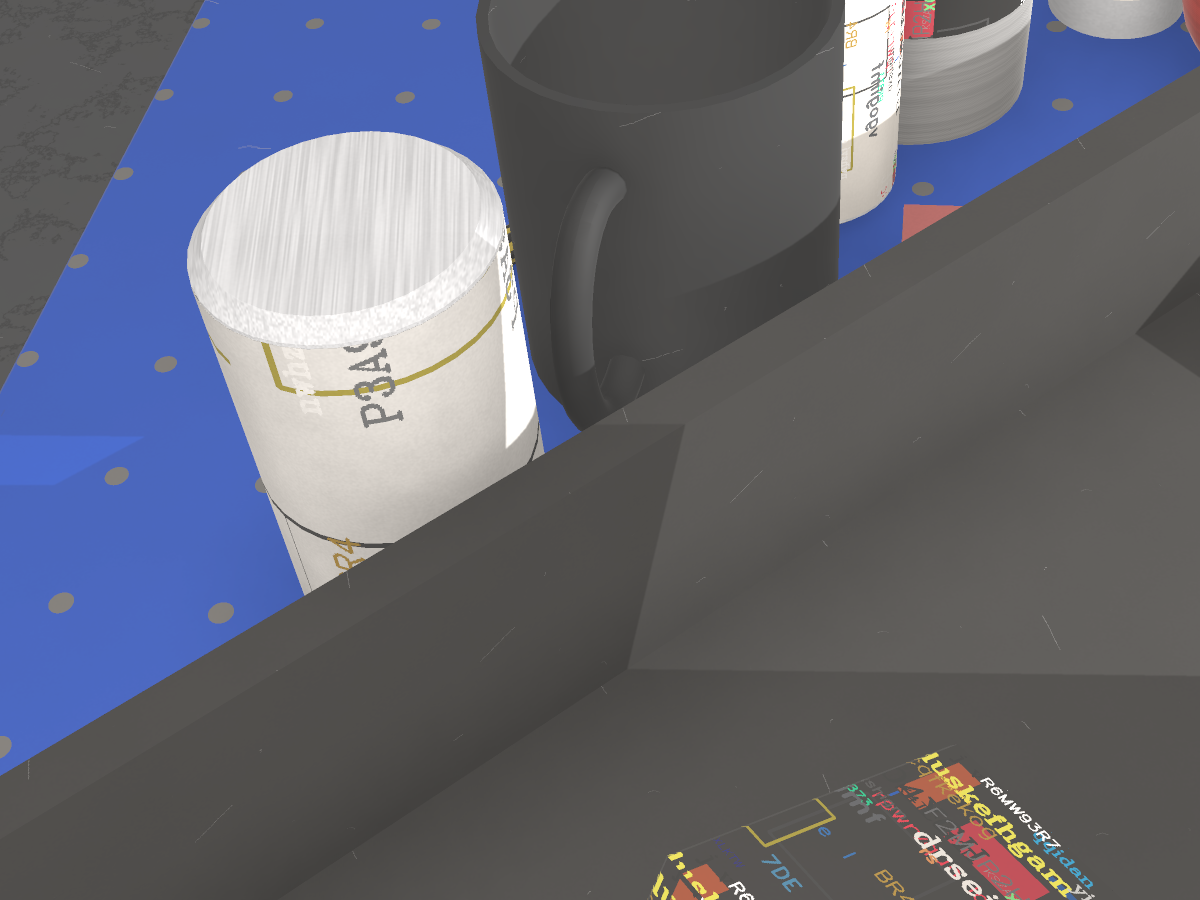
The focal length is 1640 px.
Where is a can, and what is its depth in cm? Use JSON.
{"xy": [366, 338], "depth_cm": 31.8}
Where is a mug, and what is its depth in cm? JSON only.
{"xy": [662, 177], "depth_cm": 38.4}
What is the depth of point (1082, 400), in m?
0.45
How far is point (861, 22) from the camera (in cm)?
45.0
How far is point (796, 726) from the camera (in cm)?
38.5
